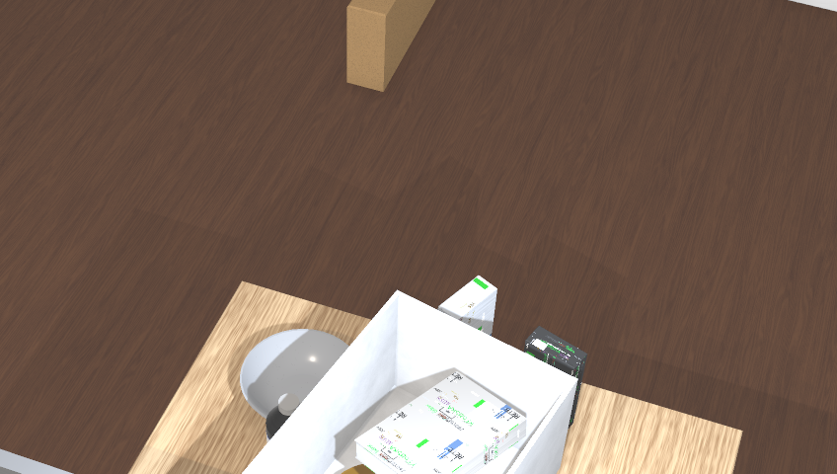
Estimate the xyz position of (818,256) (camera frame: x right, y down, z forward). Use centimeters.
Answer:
(99.9, 4.8, 351.8)

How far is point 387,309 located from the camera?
205.7cm

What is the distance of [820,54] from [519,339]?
1428 mm

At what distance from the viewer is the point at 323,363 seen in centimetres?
224.1

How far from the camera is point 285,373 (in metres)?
2.234

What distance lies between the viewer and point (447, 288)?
11.129ft

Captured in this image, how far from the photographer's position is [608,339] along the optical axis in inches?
130.13

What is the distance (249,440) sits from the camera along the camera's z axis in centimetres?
215.0

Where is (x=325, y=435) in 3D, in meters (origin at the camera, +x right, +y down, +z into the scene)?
(-0.136, 0.289, 2.048)

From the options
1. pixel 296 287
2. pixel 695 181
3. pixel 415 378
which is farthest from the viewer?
pixel 695 181

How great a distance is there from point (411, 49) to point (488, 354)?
2086 millimetres

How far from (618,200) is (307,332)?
5.136 ft

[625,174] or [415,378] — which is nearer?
[415,378]

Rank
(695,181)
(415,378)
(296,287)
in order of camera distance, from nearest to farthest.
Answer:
(415,378) → (296,287) → (695,181)

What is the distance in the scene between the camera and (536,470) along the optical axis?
6.535ft

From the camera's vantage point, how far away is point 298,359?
224.5 centimetres

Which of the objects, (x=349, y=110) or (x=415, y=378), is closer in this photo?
(x=415, y=378)

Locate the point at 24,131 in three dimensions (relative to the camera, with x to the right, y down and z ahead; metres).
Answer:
(-1.037, -0.276, 3.707)

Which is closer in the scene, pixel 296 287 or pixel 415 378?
pixel 415 378

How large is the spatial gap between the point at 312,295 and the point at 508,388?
1347 mm

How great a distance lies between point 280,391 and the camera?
7.256 feet

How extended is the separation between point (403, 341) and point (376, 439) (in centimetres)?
23.1

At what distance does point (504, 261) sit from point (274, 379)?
52.09 inches
